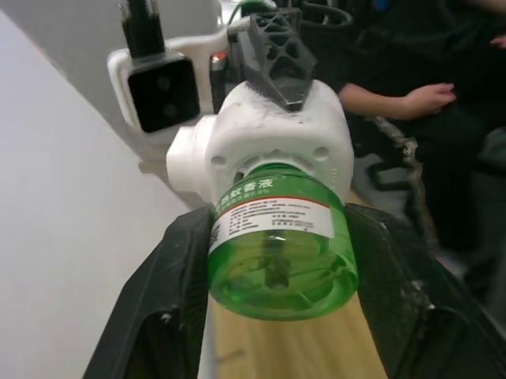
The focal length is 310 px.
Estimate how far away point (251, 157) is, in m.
0.10
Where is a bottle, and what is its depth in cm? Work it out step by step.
Location: (277, 249)
Opposite edges: (210, 242), (351, 242)
Size in pixels = 351 - 210 = 141 px
Real size: about 3.5 cm
Depth = focal length * real size / size in pixels = 310 * 3.5 / 141 = 7.7 cm
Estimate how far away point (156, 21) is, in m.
0.17
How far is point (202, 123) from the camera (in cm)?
14.8
